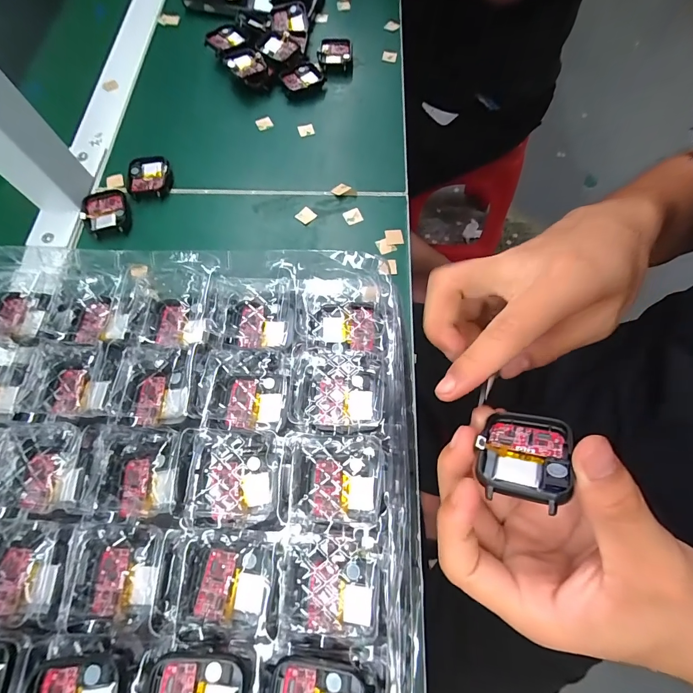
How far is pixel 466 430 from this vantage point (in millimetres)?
173

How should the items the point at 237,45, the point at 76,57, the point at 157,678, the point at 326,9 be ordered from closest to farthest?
1. the point at 157,678
2. the point at 237,45
3. the point at 326,9
4. the point at 76,57

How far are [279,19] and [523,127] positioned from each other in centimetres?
49.6

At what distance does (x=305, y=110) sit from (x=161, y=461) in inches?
15.35

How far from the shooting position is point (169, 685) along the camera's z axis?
165mm

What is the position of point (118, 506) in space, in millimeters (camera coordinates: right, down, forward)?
(-123, 86, 196)

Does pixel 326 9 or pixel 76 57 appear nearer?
pixel 326 9

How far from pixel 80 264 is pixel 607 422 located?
44.1 centimetres

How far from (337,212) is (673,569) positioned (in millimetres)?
318

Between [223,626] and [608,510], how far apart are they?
0.599ft

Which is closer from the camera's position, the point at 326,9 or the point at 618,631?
the point at 618,631

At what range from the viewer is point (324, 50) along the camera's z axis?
0.405 meters

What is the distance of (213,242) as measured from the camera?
0.325 meters

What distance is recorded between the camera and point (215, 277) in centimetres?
23.0

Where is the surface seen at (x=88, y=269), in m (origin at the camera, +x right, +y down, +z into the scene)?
(-0.169, -0.050, 0.238)

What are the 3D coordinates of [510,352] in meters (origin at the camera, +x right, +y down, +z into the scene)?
(0.078, 0.003, 0.171)

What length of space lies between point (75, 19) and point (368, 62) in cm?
45.8

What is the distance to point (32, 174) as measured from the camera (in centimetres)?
29.9

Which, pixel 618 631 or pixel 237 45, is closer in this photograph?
pixel 618 631

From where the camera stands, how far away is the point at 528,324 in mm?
171

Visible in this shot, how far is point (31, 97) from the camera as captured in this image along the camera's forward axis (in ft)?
1.752

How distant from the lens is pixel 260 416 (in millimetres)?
224

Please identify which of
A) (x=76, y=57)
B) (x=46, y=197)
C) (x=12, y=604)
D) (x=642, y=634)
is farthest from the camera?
(x=76, y=57)
